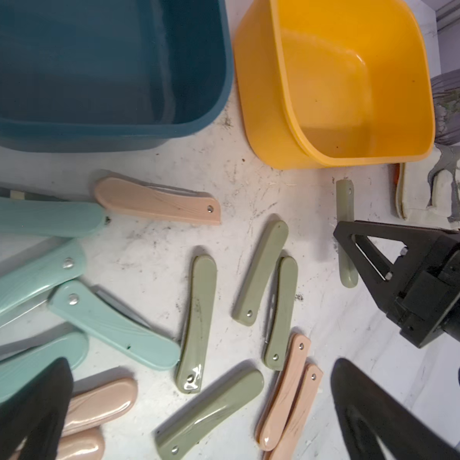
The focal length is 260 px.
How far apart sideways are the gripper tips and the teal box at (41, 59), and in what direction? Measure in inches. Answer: 4.1 left
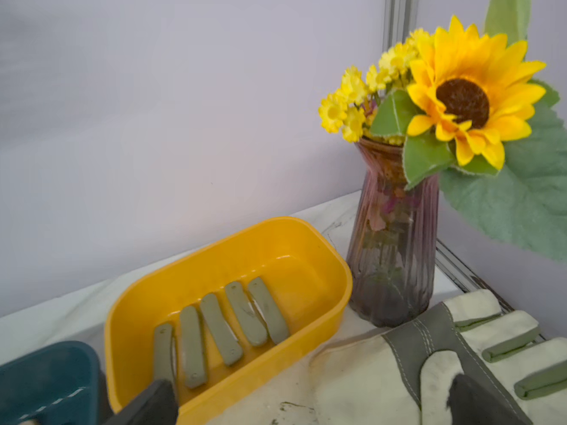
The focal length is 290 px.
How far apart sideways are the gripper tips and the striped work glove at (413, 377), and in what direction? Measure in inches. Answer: 4.0 right
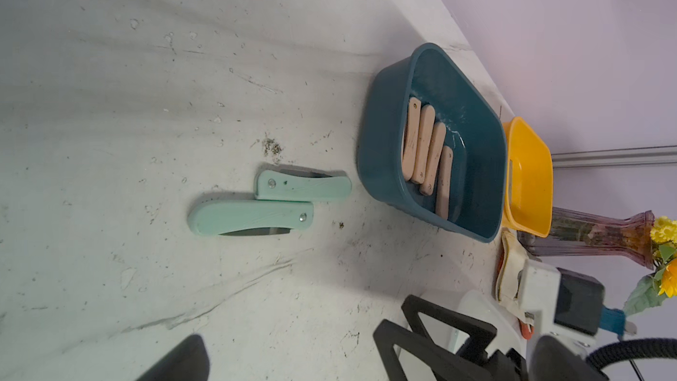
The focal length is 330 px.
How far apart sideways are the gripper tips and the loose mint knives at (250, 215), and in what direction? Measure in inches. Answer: 3.6 left
